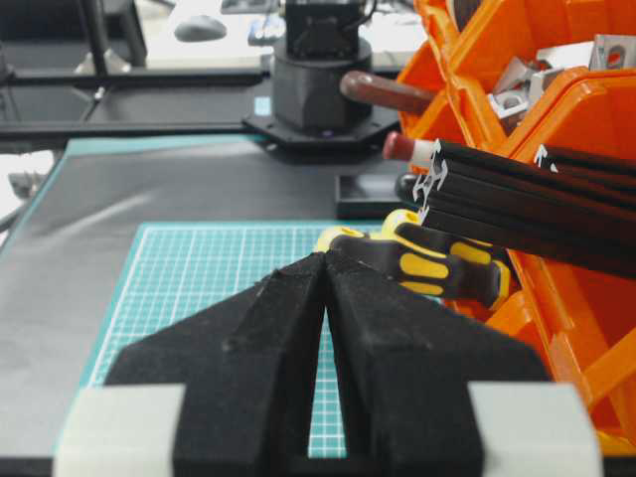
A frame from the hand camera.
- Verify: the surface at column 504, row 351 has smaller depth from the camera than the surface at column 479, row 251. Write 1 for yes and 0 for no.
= 1
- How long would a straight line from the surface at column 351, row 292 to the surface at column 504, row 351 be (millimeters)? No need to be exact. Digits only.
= 38
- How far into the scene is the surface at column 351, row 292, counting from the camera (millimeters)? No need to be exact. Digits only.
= 113
